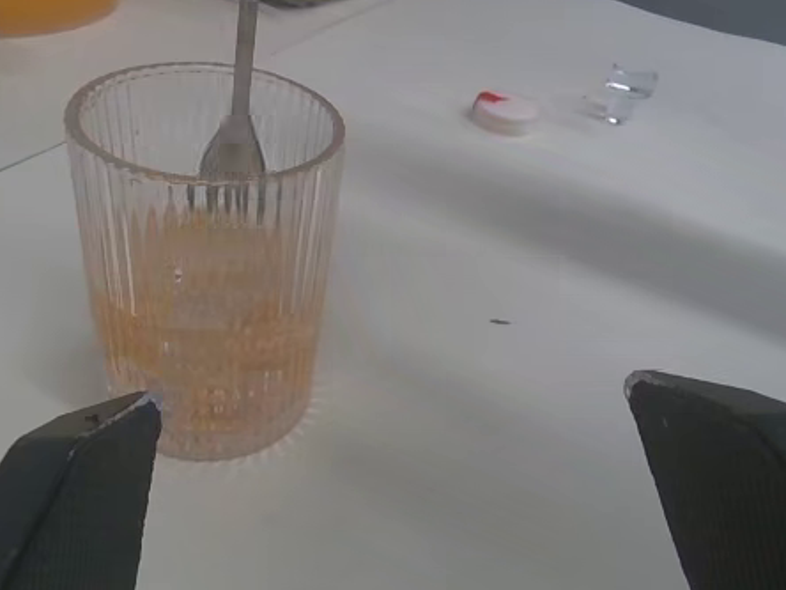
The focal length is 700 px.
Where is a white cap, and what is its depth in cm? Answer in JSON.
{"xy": [500, 112], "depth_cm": 39.7}
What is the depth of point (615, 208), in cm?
34.2
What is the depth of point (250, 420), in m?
0.203
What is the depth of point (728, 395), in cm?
8.2
